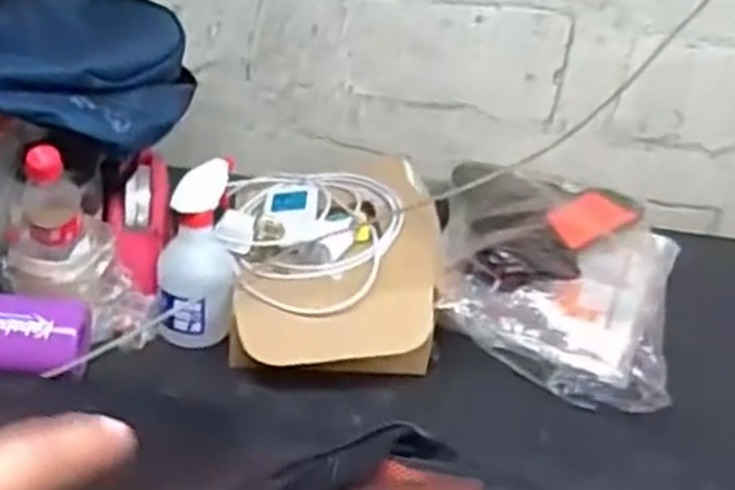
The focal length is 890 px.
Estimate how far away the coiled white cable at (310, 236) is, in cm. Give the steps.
Edge pixels: (215, 227), (402, 227)
Actual span ~ 20.6 cm
Span in pixels = 402 - 215 = 187 px
Distance = focal length * actual span / span in pixels = 890 * 20.6 / 187 = 98.0 cm
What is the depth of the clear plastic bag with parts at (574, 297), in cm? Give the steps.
Edge pixels: (440, 290), (667, 290)
Actual span ~ 26.3 cm
Span in pixels = 667 - 440 = 227 px
Distance = focal length * actual span / span in pixels = 890 * 26.3 / 227 = 103.1 cm
